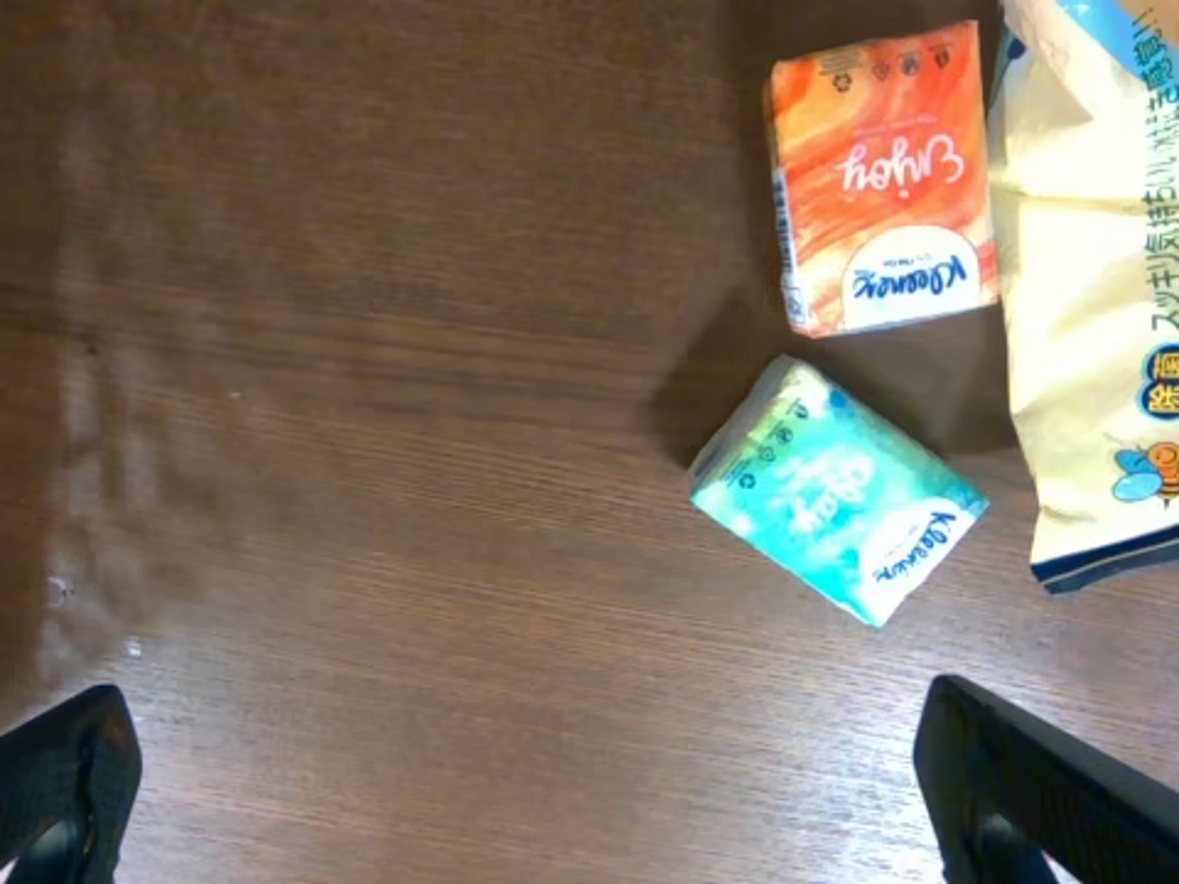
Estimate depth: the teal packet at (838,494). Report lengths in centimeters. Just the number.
23.5
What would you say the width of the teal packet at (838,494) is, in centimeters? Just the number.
5.3
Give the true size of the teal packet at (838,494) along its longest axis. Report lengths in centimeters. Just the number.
7.6
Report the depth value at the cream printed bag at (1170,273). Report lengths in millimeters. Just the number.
212
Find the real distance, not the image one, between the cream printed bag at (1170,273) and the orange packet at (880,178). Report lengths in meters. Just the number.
0.082
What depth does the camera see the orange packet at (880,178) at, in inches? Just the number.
8.4
